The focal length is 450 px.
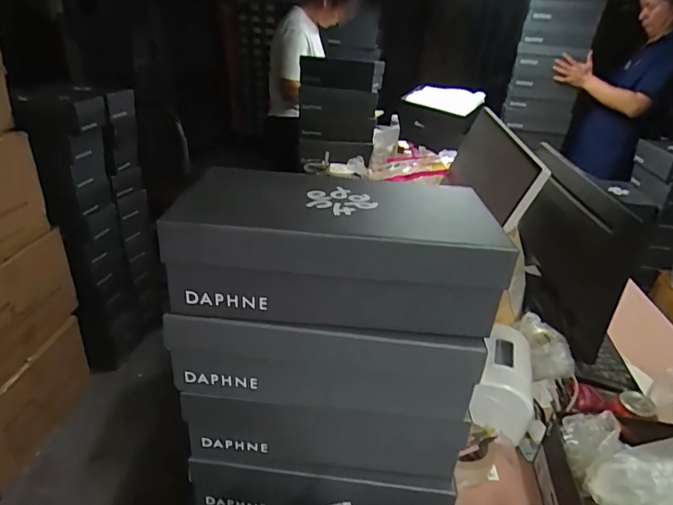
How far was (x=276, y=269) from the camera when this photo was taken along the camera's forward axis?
1.263 ft

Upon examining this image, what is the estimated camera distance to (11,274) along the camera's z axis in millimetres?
1197

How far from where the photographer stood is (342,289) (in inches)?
15.47

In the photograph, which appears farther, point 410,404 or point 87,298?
point 87,298

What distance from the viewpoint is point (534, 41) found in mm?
2302

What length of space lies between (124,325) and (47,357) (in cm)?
31.1

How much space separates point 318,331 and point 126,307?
1.494 meters

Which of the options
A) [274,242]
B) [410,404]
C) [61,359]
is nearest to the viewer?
[274,242]

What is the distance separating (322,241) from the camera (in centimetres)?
36.6

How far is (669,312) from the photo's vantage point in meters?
1.679

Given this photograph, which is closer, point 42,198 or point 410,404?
point 410,404

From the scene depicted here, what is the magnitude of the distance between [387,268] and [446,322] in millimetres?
82

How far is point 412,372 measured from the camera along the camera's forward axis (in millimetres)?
433

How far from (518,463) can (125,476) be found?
119.2cm

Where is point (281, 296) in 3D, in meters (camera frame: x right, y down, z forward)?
(-0.049, 0.040, 0.402)

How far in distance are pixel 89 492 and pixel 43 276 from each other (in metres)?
0.653

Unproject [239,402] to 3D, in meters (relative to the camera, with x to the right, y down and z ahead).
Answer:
(-0.101, 0.155, 0.466)

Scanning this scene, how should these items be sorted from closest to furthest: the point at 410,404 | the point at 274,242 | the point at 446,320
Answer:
the point at 274,242, the point at 446,320, the point at 410,404

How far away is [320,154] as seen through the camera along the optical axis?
1.875 meters

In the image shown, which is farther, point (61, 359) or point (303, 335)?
point (61, 359)

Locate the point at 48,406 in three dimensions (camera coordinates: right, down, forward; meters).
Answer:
(-0.951, 0.510, 1.489)

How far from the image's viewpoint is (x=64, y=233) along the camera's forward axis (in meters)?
1.392

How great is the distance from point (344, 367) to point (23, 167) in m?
1.163
